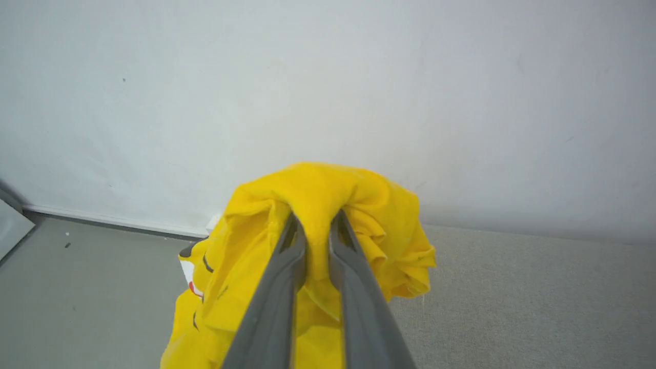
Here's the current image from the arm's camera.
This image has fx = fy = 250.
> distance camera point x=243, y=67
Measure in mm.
Close to 418 millimeters.
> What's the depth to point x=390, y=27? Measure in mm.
I'd say 321 millimeters.
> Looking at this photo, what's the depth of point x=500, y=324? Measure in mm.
314 millimeters.
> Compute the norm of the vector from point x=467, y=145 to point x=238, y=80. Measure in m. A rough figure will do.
Roughly 0.40 meters.
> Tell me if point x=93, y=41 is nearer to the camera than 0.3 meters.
nope
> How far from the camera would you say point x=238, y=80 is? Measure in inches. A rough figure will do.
Somewhere near 17 inches.
